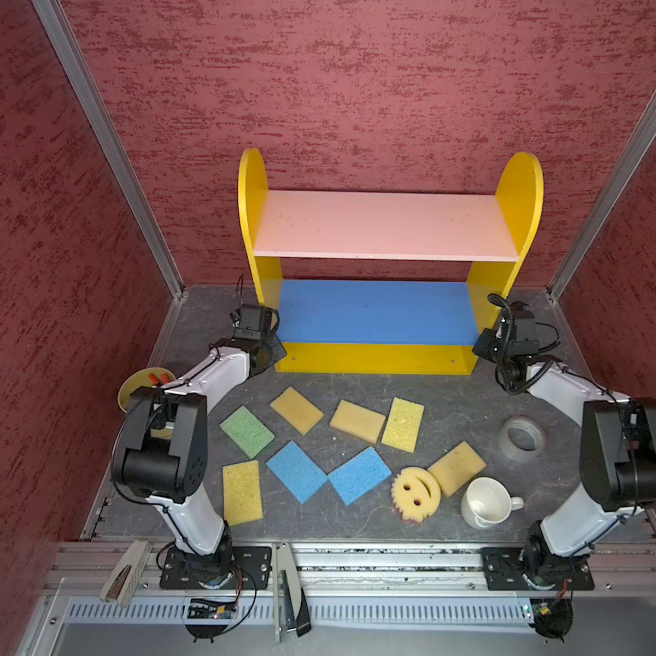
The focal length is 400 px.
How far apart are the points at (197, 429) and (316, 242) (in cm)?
40.3
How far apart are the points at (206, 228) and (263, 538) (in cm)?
79.2
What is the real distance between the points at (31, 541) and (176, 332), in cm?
57.7
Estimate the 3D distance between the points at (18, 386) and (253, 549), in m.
0.509
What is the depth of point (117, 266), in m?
0.960
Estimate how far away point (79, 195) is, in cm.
82.5
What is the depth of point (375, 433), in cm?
91.9
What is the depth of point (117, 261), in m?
0.958
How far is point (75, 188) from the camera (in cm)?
81.3
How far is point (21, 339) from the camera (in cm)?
67.6
